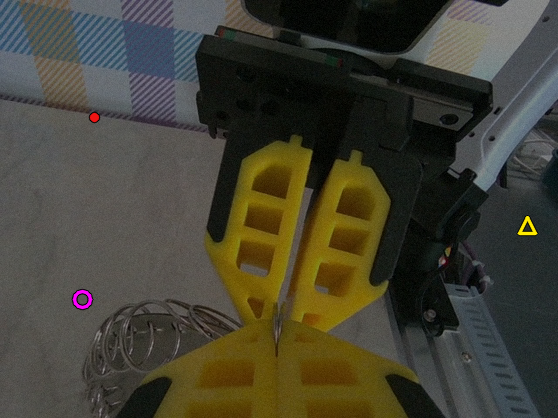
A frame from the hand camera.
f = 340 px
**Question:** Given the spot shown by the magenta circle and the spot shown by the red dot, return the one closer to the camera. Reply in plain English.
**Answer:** The spot shown by the magenta circle is the nearer one.

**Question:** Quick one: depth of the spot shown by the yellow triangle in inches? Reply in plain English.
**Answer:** Maybe 22.0 in.

